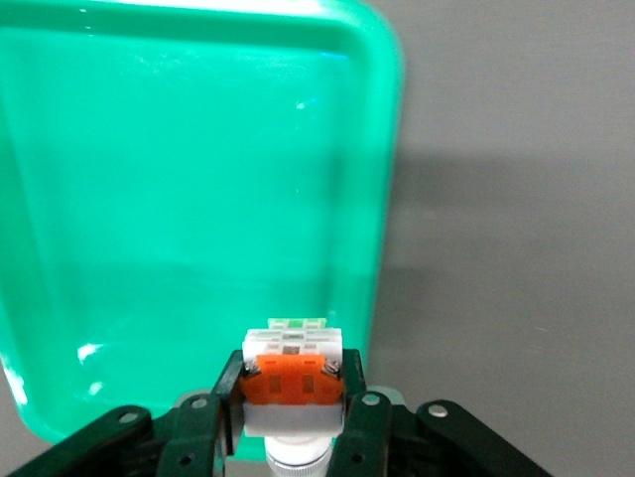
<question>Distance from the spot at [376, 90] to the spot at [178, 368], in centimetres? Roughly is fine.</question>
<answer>26 centimetres.</answer>
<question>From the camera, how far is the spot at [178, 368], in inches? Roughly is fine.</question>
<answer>13 inches.</answer>
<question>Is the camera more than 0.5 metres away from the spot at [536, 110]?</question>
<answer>No.</answer>
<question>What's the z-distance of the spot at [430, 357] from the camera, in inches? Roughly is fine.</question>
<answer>12 inches.</answer>
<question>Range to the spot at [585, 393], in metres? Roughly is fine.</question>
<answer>0.32 metres.</answer>
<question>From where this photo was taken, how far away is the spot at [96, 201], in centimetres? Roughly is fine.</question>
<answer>26 centimetres.</answer>
